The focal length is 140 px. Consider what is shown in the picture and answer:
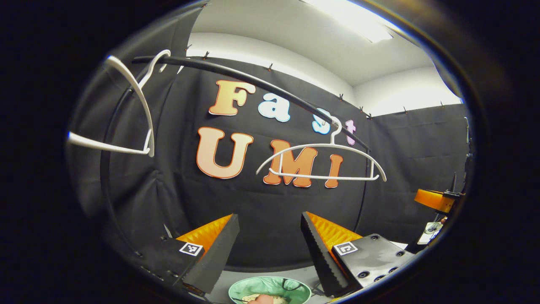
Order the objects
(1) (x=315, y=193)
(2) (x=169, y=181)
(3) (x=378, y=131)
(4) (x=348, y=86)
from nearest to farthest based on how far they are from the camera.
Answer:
(2) (x=169, y=181) < (1) (x=315, y=193) < (3) (x=378, y=131) < (4) (x=348, y=86)

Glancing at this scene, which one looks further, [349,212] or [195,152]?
[349,212]

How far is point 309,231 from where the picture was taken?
0.109 metres

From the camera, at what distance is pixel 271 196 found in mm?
768

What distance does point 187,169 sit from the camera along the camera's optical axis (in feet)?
2.259

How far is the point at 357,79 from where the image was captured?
181.8 cm

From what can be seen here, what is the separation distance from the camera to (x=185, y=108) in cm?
69.9

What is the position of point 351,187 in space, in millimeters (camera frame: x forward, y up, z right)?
(909, -309, 658)

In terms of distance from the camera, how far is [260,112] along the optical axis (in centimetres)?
82.4

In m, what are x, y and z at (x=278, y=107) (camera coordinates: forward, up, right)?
(0.863, 0.356, 0.061)

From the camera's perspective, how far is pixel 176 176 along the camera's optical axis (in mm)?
662

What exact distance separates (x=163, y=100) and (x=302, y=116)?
96.8cm

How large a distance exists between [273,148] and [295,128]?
22.5 cm

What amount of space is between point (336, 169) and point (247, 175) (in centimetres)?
63.6

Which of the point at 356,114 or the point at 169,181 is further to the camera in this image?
the point at 356,114

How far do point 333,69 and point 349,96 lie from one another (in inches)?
25.21

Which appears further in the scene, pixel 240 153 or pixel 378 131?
pixel 378 131

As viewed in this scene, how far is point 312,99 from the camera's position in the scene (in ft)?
3.149

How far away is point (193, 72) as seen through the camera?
2.318 feet

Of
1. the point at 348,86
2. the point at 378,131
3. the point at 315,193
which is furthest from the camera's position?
the point at 348,86

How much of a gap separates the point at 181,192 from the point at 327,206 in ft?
3.223

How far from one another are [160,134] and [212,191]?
51.6 cm

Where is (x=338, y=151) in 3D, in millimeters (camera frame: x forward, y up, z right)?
(916, 20, 519)
